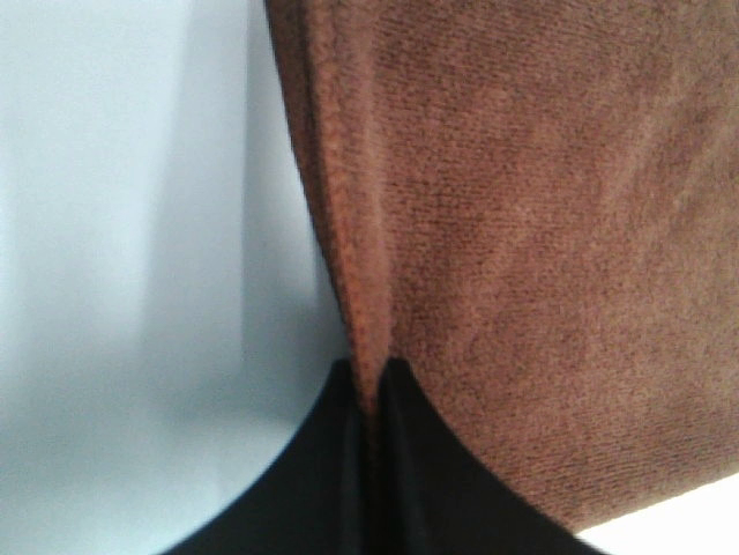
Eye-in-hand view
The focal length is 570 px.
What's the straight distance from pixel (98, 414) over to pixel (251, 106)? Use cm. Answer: Somewhere around 6.2 centimetres.
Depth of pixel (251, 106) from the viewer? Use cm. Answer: The depth is 10.8 centimetres.
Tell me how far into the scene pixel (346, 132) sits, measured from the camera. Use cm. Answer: Maybe 11.3 centimetres.
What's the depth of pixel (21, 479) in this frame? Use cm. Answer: 9.9 centimetres or so.
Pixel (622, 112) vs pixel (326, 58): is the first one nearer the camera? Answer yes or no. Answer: No.
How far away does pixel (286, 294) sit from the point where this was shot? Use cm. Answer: It's about 11.6 centimetres away.
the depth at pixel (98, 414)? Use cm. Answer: I'd say 10.3 centimetres.
